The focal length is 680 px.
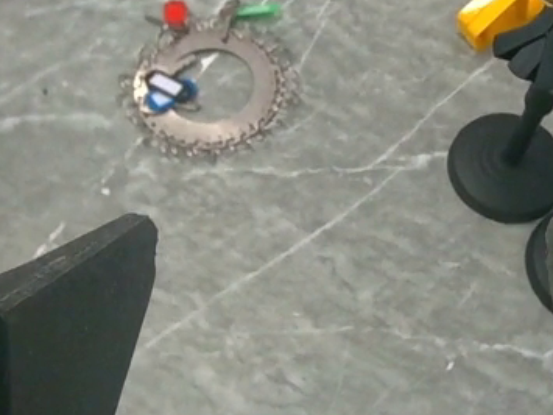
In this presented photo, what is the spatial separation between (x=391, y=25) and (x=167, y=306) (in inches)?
13.99

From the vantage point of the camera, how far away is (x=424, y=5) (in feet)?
2.28

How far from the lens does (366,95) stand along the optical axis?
0.65m

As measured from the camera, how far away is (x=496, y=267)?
569 millimetres

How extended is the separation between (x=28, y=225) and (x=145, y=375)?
170 mm

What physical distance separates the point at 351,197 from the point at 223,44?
0.21 m

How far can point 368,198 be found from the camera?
1.980 ft

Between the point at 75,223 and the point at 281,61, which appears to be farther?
the point at 281,61

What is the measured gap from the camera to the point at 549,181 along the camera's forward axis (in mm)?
582

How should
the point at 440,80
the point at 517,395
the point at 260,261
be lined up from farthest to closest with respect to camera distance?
the point at 440,80, the point at 260,261, the point at 517,395

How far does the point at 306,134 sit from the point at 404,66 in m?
0.13

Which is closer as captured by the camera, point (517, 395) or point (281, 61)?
point (517, 395)

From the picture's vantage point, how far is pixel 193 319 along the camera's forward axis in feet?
1.86

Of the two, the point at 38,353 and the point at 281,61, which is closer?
the point at 38,353

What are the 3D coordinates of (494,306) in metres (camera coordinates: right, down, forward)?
(0.182, 0.083, 0.555)

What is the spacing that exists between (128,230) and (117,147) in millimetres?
520

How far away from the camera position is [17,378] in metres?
0.10

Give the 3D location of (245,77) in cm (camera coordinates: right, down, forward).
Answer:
(-2.9, -12.9, 66.8)

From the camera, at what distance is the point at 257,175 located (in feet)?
2.04

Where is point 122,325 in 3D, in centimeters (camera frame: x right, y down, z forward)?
(-2.9, 2.2, 13.7)

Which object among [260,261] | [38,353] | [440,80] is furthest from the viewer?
[440,80]

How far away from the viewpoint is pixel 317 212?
0.60 metres

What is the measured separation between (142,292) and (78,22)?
0.62m
